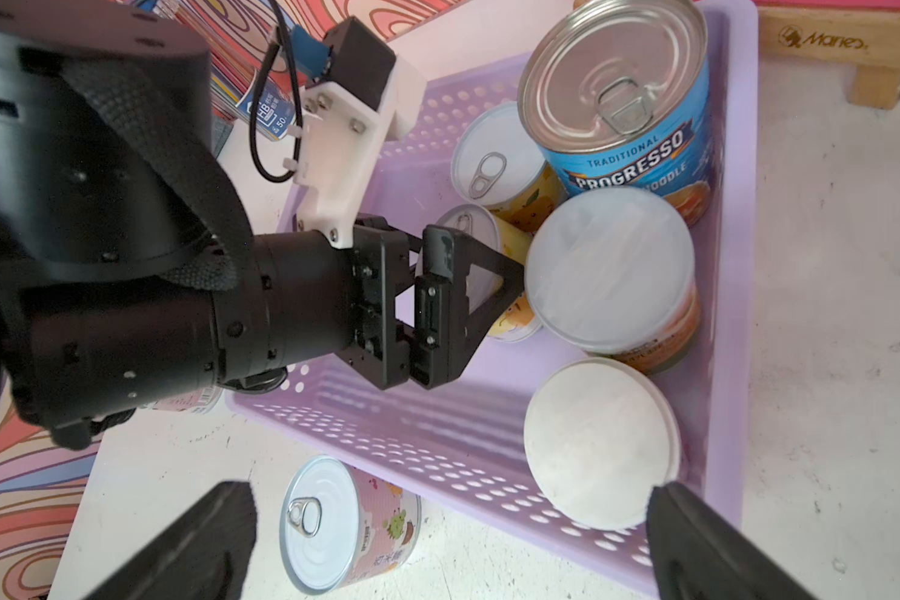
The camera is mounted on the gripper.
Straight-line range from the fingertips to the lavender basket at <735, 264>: 14.5 cm.
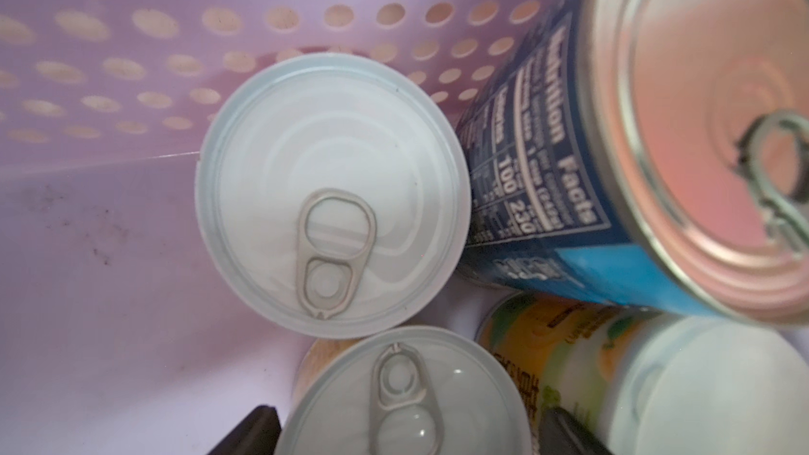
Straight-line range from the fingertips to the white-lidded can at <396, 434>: 0.6 cm.
